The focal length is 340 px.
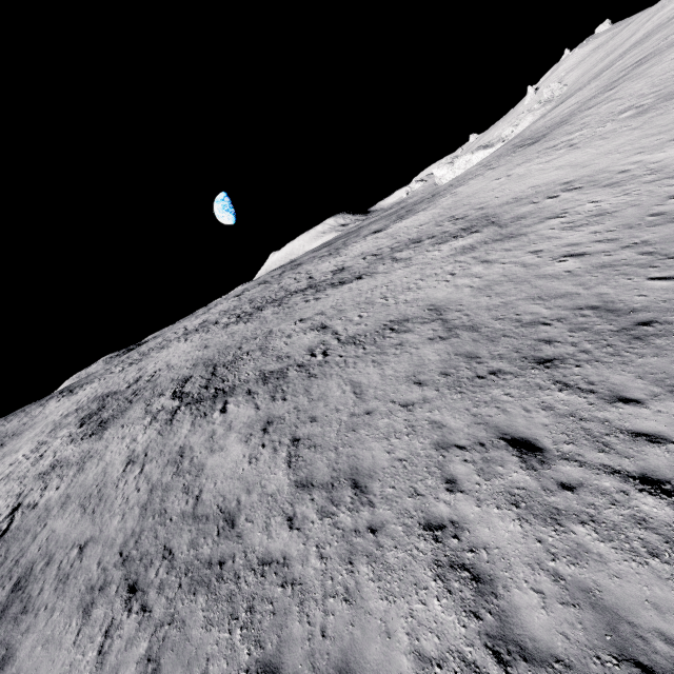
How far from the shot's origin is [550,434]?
25.7 ft

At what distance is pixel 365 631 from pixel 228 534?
489 centimetres

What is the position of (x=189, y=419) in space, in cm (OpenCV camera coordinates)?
(-771, 431, 1756)

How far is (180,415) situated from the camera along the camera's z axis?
18609 millimetres

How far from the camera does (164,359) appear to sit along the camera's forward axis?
37344 millimetres

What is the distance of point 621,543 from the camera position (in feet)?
18.4

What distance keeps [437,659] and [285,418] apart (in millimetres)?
9024

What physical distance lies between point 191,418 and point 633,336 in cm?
1829

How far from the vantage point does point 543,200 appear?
2083 cm

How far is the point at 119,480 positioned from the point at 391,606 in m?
13.8

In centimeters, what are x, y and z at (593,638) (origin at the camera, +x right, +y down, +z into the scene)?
(368, 433, 484)

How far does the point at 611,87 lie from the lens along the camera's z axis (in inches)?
1345

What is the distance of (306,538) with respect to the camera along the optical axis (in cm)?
820

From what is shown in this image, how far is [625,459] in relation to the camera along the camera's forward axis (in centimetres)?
669

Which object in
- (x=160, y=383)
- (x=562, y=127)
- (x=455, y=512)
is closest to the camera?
(x=455, y=512)

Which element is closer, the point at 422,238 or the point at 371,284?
the point at 371,284

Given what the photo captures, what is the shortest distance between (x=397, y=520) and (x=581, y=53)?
114470 millimetres

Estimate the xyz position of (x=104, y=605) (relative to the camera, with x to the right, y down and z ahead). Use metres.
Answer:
(-6.23, 7.20, 9.05)

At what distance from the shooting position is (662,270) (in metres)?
10.9

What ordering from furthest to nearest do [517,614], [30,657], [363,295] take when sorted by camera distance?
[363,295]
[30,657]
[517,614]

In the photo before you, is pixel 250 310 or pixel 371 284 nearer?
pixel 371 284

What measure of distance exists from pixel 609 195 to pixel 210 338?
3309 centimetres

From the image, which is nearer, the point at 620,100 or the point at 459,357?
the point at 459,357
